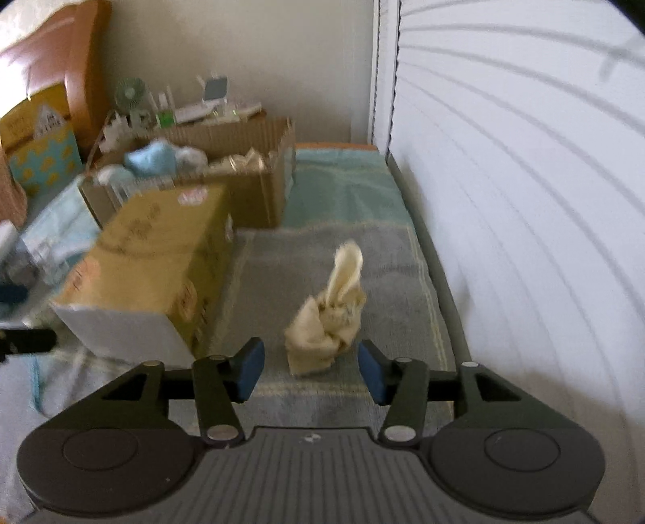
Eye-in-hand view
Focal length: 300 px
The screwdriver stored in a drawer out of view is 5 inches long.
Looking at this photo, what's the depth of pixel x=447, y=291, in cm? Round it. 23 cm
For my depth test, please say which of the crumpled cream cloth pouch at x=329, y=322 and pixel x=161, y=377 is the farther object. The crumpled cream cloth pouch at x=329, y=322
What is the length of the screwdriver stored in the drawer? 5 inches
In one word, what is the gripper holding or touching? Nothing
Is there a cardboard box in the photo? Yes, there is.
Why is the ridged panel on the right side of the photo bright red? It is white, not red.
